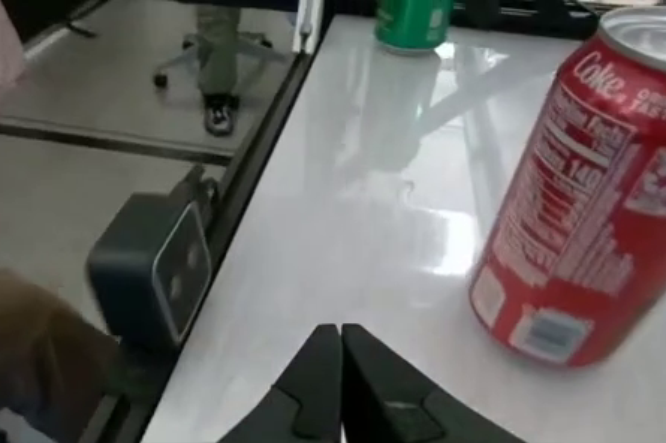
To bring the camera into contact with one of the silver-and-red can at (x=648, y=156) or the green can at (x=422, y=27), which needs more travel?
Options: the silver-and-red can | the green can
the green can

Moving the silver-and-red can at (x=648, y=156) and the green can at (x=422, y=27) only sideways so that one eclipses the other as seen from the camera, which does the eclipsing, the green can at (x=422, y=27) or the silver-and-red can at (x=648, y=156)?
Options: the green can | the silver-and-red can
the silver-and-red can

